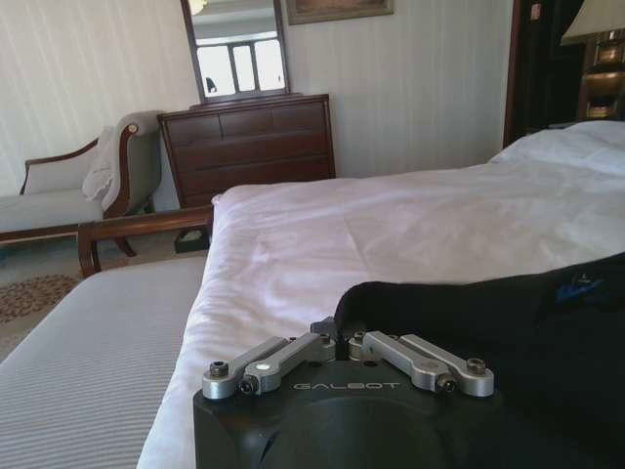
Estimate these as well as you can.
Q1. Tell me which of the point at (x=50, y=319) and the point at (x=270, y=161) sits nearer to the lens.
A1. point at (x=50, y=319)

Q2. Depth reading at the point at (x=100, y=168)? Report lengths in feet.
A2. 8.6

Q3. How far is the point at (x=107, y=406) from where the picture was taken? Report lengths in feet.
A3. 2.2

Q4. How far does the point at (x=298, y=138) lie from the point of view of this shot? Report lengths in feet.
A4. 8.8

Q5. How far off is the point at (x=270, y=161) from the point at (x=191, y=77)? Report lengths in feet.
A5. 3.1

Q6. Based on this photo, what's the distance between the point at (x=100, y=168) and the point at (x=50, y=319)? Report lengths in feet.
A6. 6.3

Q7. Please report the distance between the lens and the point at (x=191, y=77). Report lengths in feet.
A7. 9.6

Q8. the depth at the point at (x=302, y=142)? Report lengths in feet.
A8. 8.9

